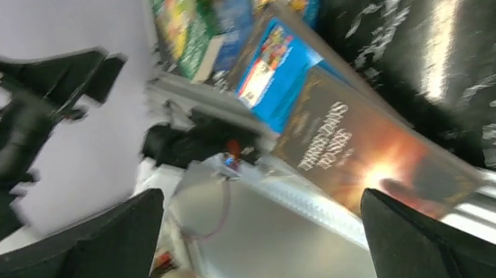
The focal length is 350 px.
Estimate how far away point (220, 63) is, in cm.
57.9
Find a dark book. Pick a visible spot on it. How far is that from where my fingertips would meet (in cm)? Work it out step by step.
Where the fingertips would meet: pixel (260, 197), depth ≈ 14.9 cm
Dark book: pixel (339, 140), depth ≈ 40.5 cm
Ahead = object depth - fingertip depth = 40.5 - 14.9 = 25.6 cm
Right of the fingertips ≈ 8.8 cm
Down from the fingertips ≈ -3.2 cm
Total distance = √(ahead² + right² + down²) = √(25.6² + 8.8² + (-3.2)²) = 27.3 cm
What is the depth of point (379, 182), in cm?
40.0
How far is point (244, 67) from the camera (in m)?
0.484
